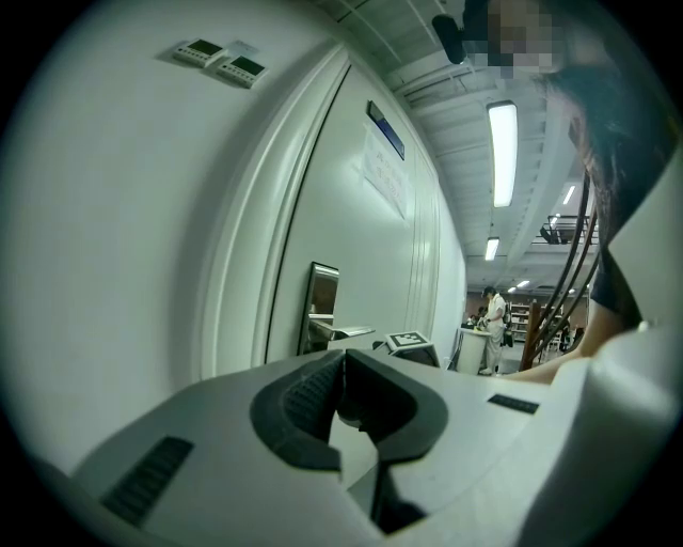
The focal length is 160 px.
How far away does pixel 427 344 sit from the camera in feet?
0.700

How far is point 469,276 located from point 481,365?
2.077m

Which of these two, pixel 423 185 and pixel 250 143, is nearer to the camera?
pixel 250 143

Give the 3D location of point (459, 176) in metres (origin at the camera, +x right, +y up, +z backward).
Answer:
(1.316, 1.084, -1.429)

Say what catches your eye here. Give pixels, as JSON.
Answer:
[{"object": "person", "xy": [493, 318]}]

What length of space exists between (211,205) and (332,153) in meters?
0.297

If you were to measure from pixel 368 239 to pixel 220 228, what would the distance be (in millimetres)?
353

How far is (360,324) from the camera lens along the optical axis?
422 millimetres

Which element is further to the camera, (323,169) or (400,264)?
(400,264)

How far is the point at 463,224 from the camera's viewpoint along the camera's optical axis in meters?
2.308

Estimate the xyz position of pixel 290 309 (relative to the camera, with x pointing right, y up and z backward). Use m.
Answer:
(-0.094, -0.066, -0.278)

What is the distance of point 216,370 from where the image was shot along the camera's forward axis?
16.7cm

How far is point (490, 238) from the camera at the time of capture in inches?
77.88

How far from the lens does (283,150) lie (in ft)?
0.774

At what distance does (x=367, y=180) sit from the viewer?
1.425 feet

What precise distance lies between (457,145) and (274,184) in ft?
5.862

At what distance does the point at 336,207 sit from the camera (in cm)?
35.2

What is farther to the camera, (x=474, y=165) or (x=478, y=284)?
(x=478, y=284)
